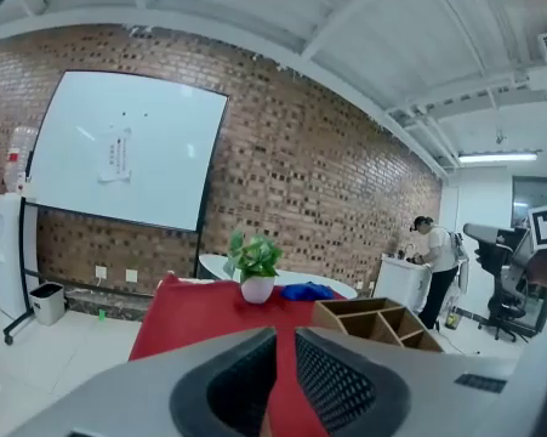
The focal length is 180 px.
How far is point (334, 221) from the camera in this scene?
2.339m

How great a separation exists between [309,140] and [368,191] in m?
1.201

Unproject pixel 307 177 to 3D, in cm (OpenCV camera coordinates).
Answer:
(39.7, -48.4, 213.6)

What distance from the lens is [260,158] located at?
190.1 cm

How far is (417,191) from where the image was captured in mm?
3218

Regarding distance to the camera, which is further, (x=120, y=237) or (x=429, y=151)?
(x=429, y=151)

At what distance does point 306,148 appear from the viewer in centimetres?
210.5

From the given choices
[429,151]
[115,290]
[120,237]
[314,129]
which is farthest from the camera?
[429,151]

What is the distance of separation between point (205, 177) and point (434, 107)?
3.870m

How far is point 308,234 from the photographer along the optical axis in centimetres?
219.4

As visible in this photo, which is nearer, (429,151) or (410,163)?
(410,163)

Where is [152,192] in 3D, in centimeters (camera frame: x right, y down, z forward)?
(-86.9, -19.9, 120.1)

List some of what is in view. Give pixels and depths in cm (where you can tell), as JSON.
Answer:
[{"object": "sheet", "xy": [117, 155]}, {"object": "whiteboard", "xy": [158, 158], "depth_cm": 120.5}]

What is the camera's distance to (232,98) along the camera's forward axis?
1742 millimetres

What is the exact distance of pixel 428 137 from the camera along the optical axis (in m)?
3.153

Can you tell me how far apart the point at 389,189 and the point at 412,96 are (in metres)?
1.680

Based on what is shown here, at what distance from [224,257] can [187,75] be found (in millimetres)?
1884

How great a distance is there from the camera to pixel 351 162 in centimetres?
239.6
